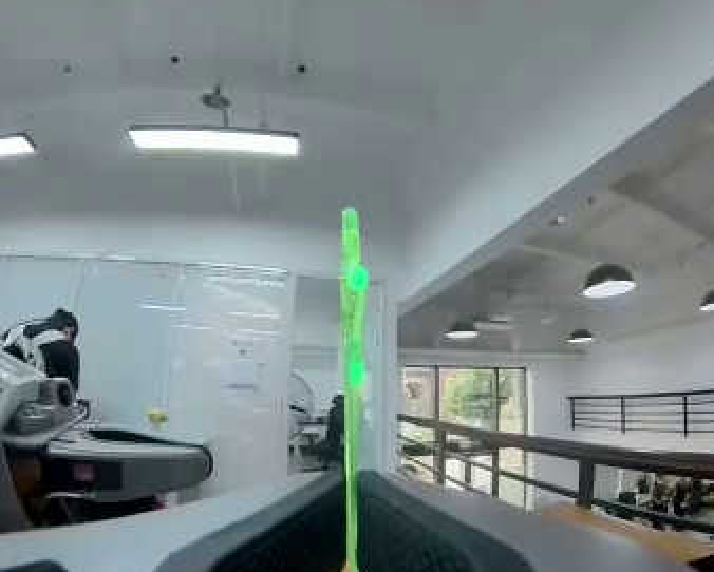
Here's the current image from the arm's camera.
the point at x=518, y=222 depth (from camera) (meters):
1.69
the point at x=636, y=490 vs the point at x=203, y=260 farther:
point at x=636, y=490
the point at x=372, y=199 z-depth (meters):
3.63
